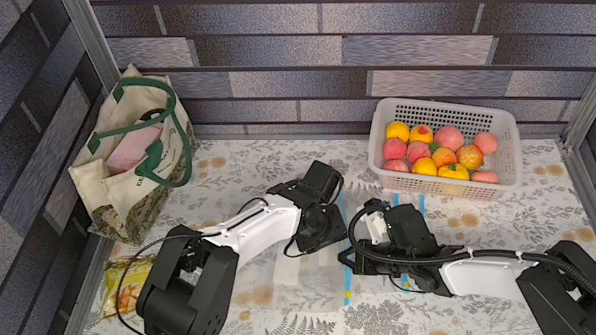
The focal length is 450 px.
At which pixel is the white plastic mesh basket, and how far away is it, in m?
(419, 147), 1.127 m
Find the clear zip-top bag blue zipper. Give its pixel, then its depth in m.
(322, 268), 0.977 m
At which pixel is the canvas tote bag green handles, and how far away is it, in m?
(141, 153), 0.917 m
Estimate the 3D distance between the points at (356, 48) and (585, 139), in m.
0.686
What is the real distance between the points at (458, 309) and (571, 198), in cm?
43.7
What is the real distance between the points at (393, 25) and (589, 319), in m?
0.746
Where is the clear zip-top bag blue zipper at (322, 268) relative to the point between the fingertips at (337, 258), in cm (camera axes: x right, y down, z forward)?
-3.2, 2.9, 4.4
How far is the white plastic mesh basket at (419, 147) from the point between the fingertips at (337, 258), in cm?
37.3
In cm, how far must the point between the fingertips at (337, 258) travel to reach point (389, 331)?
17.7
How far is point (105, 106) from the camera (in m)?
0.990
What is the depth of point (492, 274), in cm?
60.4
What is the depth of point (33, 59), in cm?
84.0
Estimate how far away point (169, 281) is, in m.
0.530
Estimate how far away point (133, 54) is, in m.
1.072
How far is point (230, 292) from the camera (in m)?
0.542
